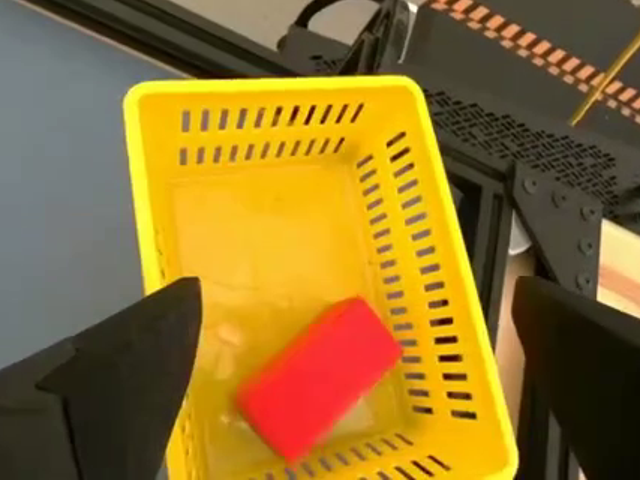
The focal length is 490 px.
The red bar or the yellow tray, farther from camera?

the yellow tray

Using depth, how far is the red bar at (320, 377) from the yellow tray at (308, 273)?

5.0 cm

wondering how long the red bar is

6.3 cm

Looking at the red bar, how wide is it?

3.3 cm

